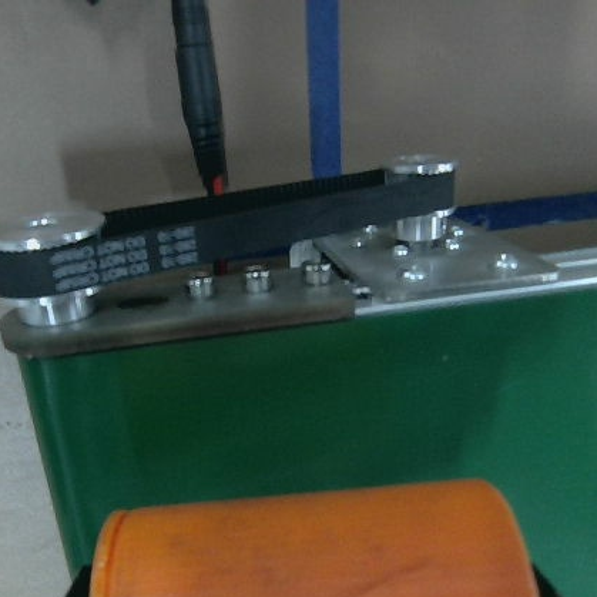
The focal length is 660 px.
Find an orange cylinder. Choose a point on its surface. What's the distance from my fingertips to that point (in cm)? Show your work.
Where the fingertips would meet: at (301, 581), depth ≈ 16.0 cm
Orange cylinder: at (378, 584), depth ≈ 12.1 cm
Ahead = object depth - fingertip depth = 12.1 - 16.0 = -3.9 cm
Right of the fingertips ≈ 1.1 cm
Down from the fingertips ≈ -1.3 cm
Distance = sqrt(ahead^2 + right^2 + down^2) = sqrt((-3.9)^2 + 1.1^2 + (-1.3)^2) = 4.3 cm
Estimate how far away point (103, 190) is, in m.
0.20
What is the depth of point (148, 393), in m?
0.16
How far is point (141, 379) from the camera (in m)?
0.15
